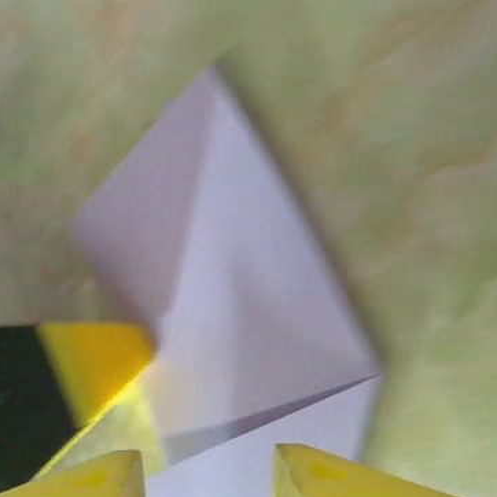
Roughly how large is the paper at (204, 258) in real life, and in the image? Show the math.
Real span ≈ 10.8 cm
Endpoints: (148, 133), (276, 417)
Span in the image = sqrt((276 - 148)^2 + (417 - 133)^2) = 312 px
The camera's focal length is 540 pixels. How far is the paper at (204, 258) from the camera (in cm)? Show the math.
Depth = focal length * real span / span in the image = 540 * 10.8 / 312 = 18.7 cm
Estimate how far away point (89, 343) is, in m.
0.180
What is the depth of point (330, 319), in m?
0.152
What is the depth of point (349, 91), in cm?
14.2
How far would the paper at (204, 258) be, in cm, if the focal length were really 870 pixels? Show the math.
Depth = focal length * real span / span in the image = 870 * 10.8 / 312 = 30.1 cm
